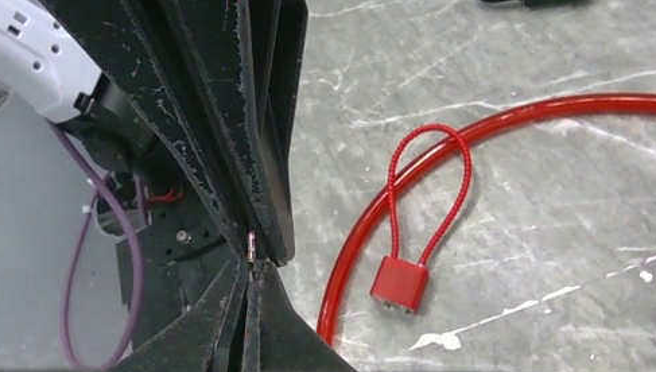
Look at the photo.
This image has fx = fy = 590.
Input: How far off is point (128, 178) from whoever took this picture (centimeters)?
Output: approximately 56.3 centimeters
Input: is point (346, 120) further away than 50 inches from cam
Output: no
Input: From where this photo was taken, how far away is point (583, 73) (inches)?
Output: approximately 17.9 inches
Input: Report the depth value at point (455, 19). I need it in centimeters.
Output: approximately 52.1 centimeters
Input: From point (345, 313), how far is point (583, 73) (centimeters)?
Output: approximately 25.1 centimeters
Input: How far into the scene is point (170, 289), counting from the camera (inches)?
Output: approximately 19.7 inches
